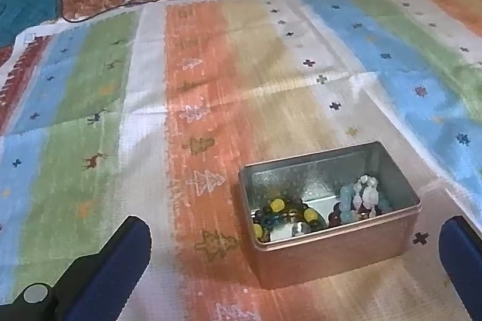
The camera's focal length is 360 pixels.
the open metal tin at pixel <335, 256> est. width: 6 inches
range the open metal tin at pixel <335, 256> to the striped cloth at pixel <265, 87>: 12 inches
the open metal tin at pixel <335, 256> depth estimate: 11 inches
